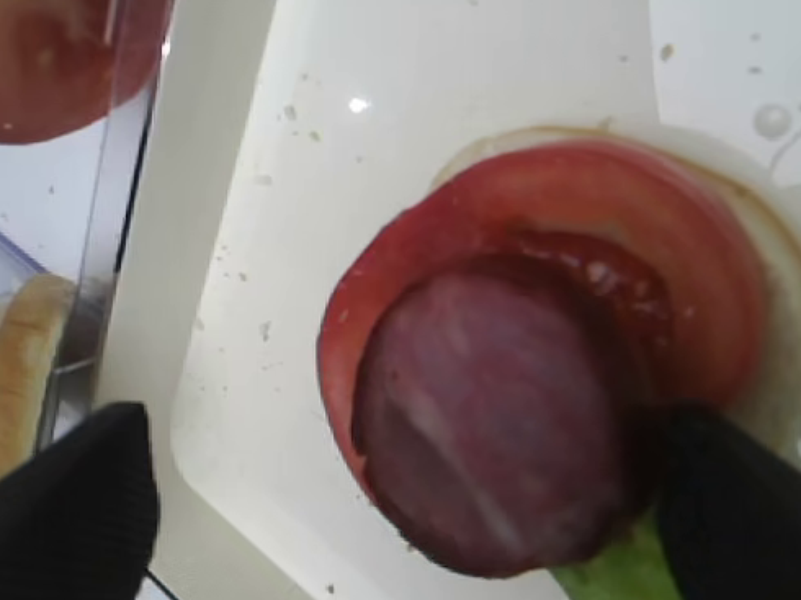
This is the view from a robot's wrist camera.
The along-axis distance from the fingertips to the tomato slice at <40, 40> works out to 9.8cm.
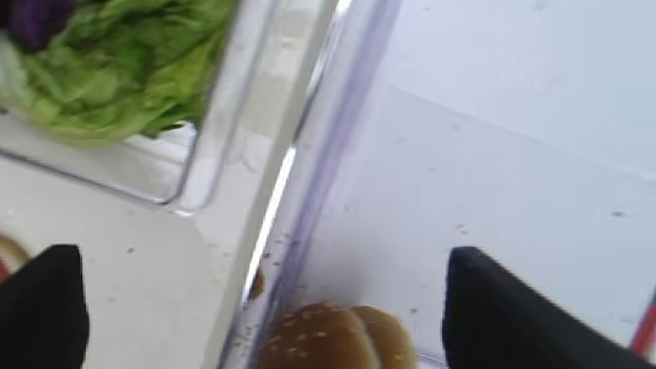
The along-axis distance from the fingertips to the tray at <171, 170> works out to 16.6cm.
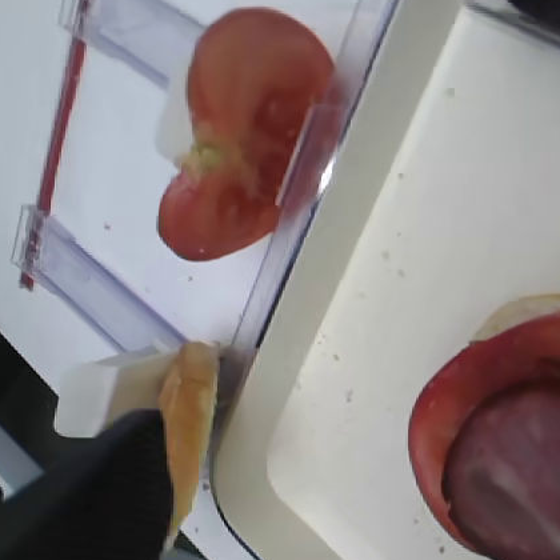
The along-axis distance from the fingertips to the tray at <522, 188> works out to 11.4cm.
